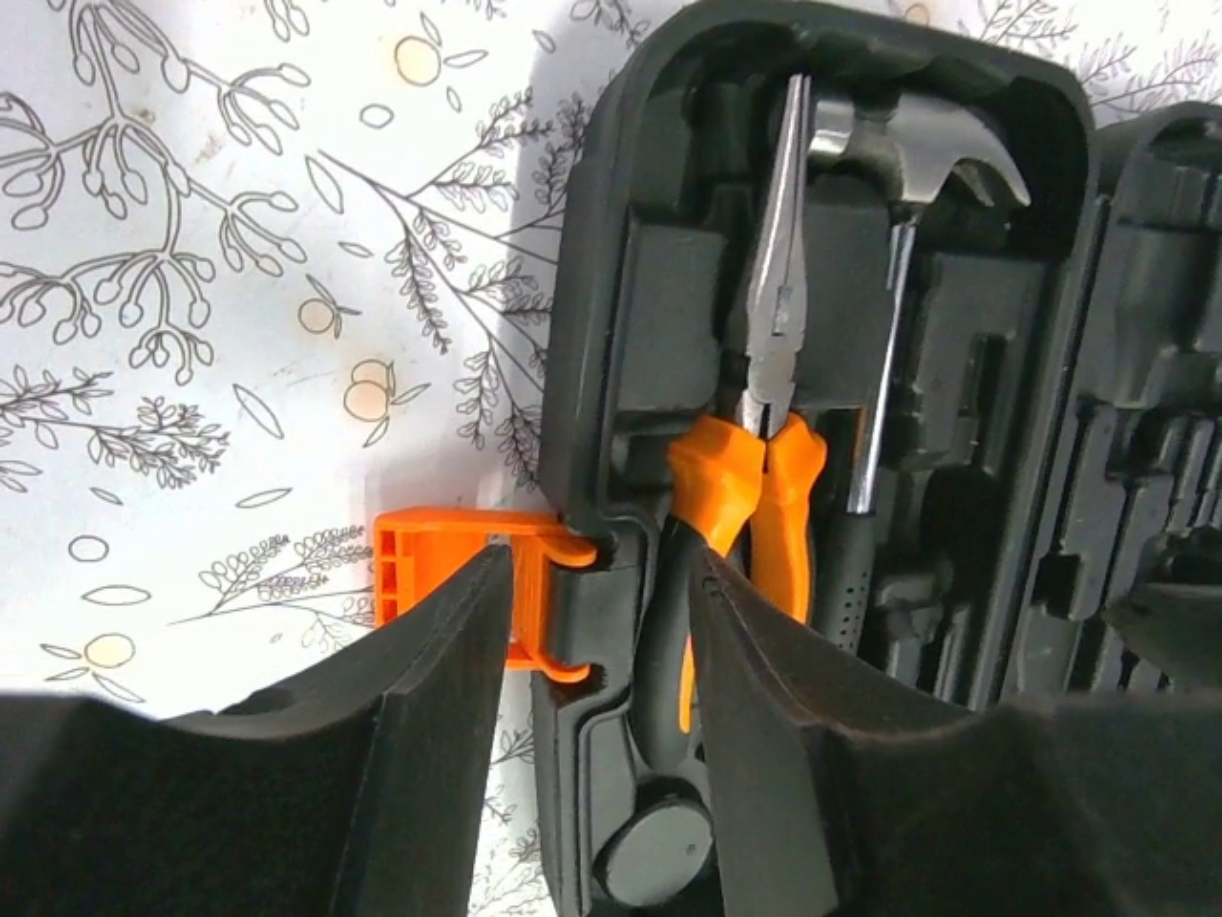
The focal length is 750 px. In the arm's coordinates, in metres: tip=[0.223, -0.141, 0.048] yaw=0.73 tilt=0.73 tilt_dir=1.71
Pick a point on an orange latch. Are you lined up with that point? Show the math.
Orange latch: pixel (422, 545)
Going straight down, the gripper lands at: (576, 544)
Gap right in the picture ≈ -0.028 m
Gap up in the picture ≈ -0.003 m
Picture right, in the arm's axes = (cos(yaw), sin(yaw)) = (cos(0.73), sin(0.73)) = (0.745, 0.667)
Picture up, in the arm's axes = (-sin(yaw), cos(yaw)) = (-0.667, 0.745)
Move = gap right × picture right + gap up × picture up = -0.028 × (0.745, 0.667) + (-0.003) × (-0.667, 0.745) = (-0.019, -0.021) m
Target = tip + move = (0.223, -0.141) + (-0.019, -0.021) = (0.204, -0.162) m
Length of the move = √((-0.019)² + (-0.021)²) = 0.028 m
Lined up (within 0.02 m)? 0.028 ≥ 0.02, so no
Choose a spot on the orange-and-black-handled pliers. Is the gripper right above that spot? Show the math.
Orange-and-black-handled pliers: pixel (739, 469)
Going straight down, the gripper lands at: (576, 544)
Gap right in the picture ≈ 0.037 m
Gap up in the picture ≈ 0.013 m
Picture right, in the arm's axes = (cos(yaw), sin(yaw)) = (cos(0.73), sin(0.73)) = (0.745, 0.667)
Picture up, in the arm's axes = (-sin(yaw), cos(yaw)) = (-0.667, 0.745)
Move = gap right × picture right + gap up × picture up = 0.037 × (0.745, 0.667) + 0.013 × (-0.667, 0.745) = (0.019, 0.034) m
Target = tip + move = (0.223, -0.141) + (0.019, 0.034) = (0.242, -0.107) m
Length of the move = √(0.019² + 0.034²) = 0.039 m
Lined up (within 0.02 m)? 0.039 ≥ 0.02, so no
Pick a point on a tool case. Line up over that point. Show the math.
Tool case: pixel (1051, 476)
Going straight down, the gripper lands at: (576, 544)
Gap right in the picture ≈ 0.160 m
Gap up in the picture ≈ -0.007 m, after correcting for the viewing angle (in raw pixels, the point is above the landing spot)
Picture right, in the arm's axes = (cos(yaw), sin(yaw)) = (cos(0.73), sin(0.73)) = (0.745, 0.667)
Picture up, in the arm's axes = (-sin(yaw), cos(yaw)) = (-0.667, 0.745)
Move = gap right × picture right + gap up × picture up = 0.160 × (0.745, 0.667) + (-0.007) × (-0.667, 0.745) = (0.124, 0.102) m
Target = tip + move = (0.223, -0.141) + (0.124, 0.102) = (0.347, -0.039) m
Length of the move = √(0.124² + 0.102²) = 0.161 m
Lined up to begin with (within 0.02 m)? 0.161 ≥ 0.02, so no
